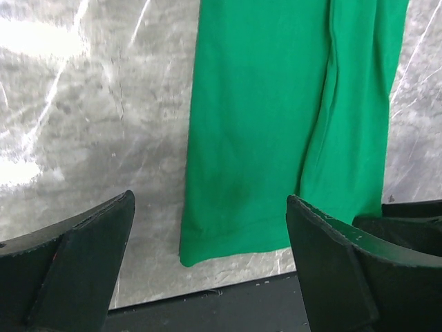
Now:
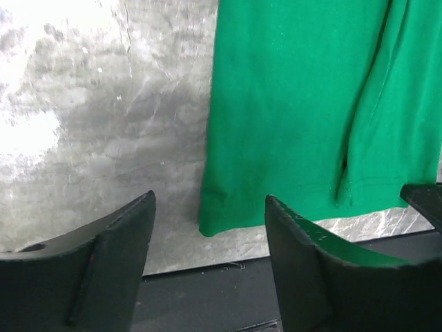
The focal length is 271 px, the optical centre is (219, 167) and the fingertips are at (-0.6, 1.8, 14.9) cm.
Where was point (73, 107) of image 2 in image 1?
[76, 164]
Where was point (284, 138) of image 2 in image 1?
[250, 180]
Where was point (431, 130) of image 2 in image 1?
[373, 166]
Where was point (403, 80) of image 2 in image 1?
[344, 128]
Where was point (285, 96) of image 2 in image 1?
[249, 146]
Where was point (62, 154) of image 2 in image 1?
[65, 202]
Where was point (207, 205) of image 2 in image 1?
[186, 239]
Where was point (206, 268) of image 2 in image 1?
[187, 295]
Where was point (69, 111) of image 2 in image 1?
[72, 167]
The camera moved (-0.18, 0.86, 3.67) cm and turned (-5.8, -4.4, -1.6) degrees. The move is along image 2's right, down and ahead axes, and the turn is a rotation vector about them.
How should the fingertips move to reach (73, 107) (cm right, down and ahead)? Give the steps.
In image 1: (76, 164)
Lens distortion: small
With the camera's turn undone = (76, 164) rotated by (5.8, 4.4, 1.6) degrees = (101, 133)
Parallax in x = 101 - 73 = 28 px
Pixels from centre = 101 - 219 = -118 px
Depth = (focal length * move right - pixels from centre * move ahead) / parallax = (271 * (-0.18) - (-118) * 3.67) / 28 = (-48.78 - (-433.06)) / 28 = 384.28 / 28 = 13.7 cm
Right of the camera = (x - centre x) * depth / focal length = (73 - 219) * 13.7 / 271 = -7.4 cm
Down from the camera = (y - centre y) * depth / focal length = (107 - 167) * 13.7 / 271 = -3.0 cm
From the fingertips = (right, down, depth) - fingertips = (-7.4, -3.0, 13.7) - (-0.6, 1.8, 14.9) = (-6.8, -4.8, -1.2) cm
Between the fingers? no
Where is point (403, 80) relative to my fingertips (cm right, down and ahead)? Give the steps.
In image 1: (344, 128)
Lens distortion: small, but the parallax is too slight for a reliable depth
Estimated depth: about 21.3 cm
Right of the camera: about 14.6 cm
Down from the camera: about -6.9 cm
From the fingertips = (right, down, depth) - fingertips = (14.6, -6.9, 21.3) - (-0.6, 1.8, 14.9) = (15.2, -8.7, 6.4) cm
Between the fingers? no
